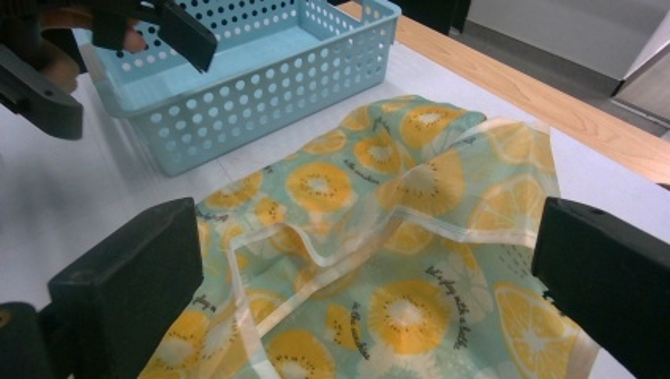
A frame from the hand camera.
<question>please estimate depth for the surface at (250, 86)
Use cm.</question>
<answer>30.6</answer>
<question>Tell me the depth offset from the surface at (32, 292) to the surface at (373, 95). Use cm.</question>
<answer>14.6</answer>
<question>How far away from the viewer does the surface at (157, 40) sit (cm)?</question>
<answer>42.8</answer>
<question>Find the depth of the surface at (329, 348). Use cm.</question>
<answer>19.9</answer>
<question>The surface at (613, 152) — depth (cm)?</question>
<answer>35.2</answer>
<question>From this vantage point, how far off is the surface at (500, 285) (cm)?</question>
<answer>18.2</answer>
